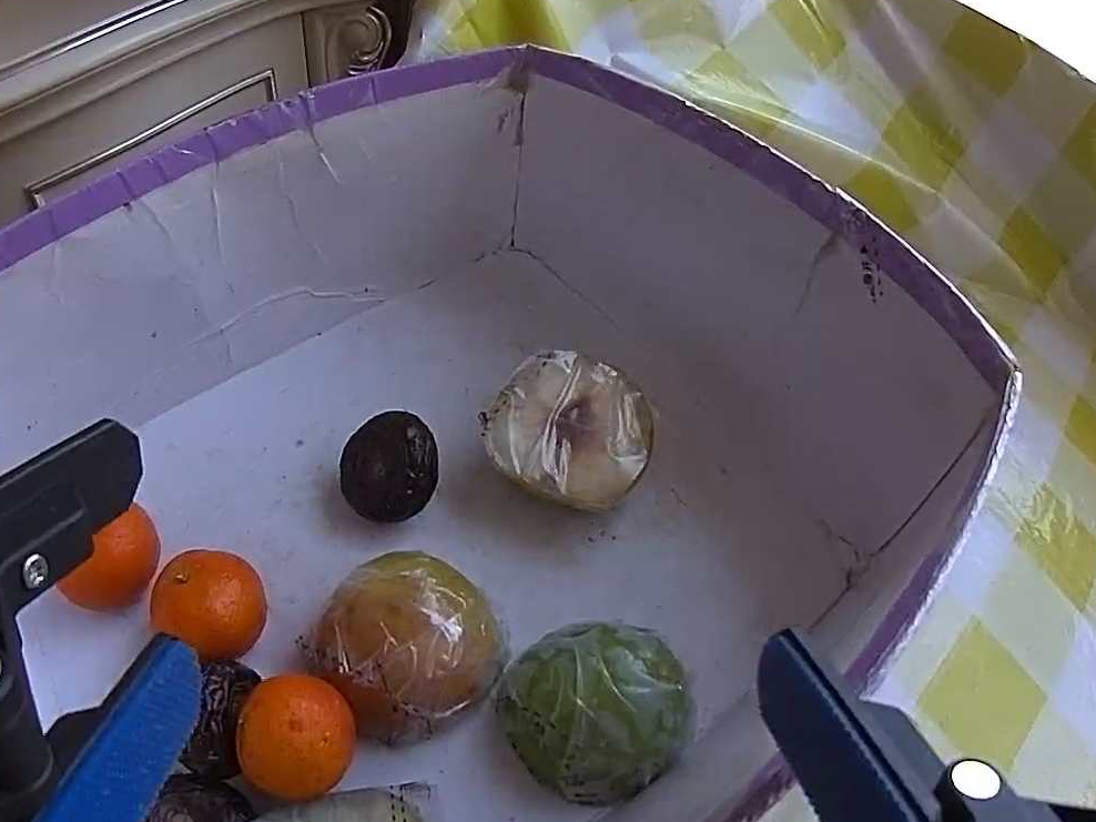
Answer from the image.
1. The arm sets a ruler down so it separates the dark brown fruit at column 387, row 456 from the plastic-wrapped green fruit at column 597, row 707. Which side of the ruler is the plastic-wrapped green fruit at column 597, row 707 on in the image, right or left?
right
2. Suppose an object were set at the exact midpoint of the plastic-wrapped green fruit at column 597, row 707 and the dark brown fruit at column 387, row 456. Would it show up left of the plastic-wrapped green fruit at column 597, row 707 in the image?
yes
